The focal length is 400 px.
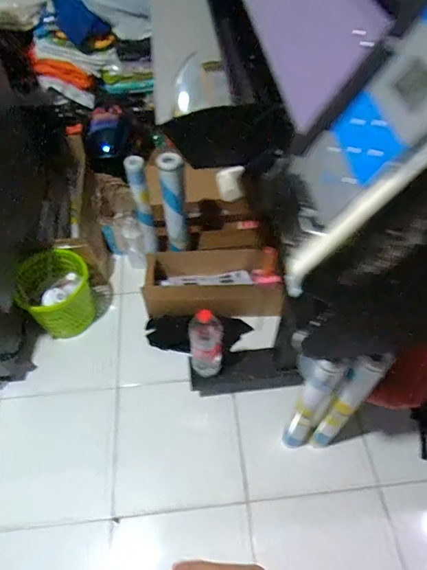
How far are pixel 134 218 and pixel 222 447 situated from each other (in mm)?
860

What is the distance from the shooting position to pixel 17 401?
4.334 feet

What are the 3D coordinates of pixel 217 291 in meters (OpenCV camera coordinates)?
(0.013, 0.023, 1.394)

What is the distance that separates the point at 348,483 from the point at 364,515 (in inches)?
3.69

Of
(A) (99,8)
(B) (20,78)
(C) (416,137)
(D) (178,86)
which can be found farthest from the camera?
(B) (20,78)

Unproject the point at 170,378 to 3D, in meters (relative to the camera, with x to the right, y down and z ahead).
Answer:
(-0.149, 0.323, 1.399)

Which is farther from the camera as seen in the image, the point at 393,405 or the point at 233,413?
the point at 233,413

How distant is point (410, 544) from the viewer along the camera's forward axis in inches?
45.45

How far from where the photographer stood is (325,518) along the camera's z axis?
3.924ft

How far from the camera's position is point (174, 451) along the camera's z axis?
4.410 ft

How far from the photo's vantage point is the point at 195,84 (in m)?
1.12

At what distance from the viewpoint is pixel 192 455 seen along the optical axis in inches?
52.70

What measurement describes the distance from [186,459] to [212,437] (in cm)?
10.9

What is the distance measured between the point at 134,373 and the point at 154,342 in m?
0.13

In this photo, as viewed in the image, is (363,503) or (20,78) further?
(20,78)

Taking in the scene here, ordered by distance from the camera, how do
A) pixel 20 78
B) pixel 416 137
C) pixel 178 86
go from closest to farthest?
1. pixel 416 137
2. pixel 178 86
3. pixel 20 78

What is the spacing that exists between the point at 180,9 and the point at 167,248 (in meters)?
0.70

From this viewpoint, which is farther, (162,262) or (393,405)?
(162,262)

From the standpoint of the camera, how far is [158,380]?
139.8 centimetres

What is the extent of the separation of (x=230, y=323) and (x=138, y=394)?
1.362ft

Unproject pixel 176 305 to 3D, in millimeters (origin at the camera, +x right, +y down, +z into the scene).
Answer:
(-131, 72, 1434)

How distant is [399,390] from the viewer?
100.2 centimetres

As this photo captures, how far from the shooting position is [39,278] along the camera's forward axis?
1452mm
